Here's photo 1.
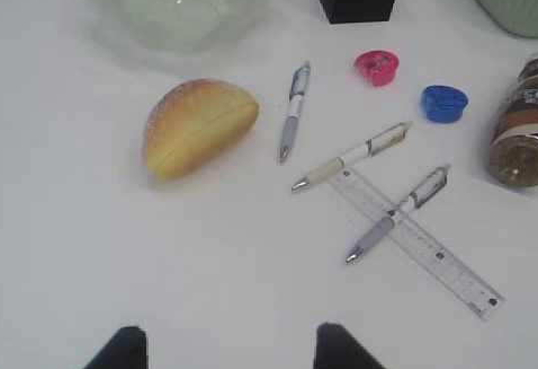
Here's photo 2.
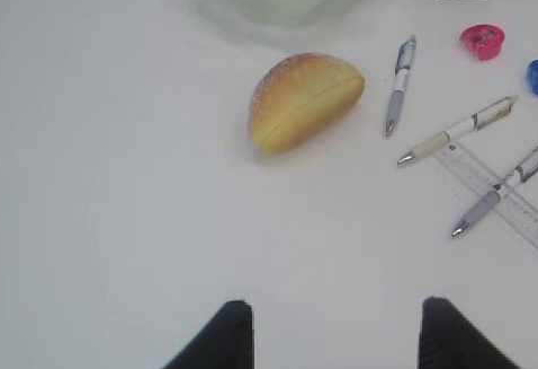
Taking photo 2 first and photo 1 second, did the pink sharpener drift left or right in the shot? left
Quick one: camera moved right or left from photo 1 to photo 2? left
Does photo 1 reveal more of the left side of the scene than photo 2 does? no
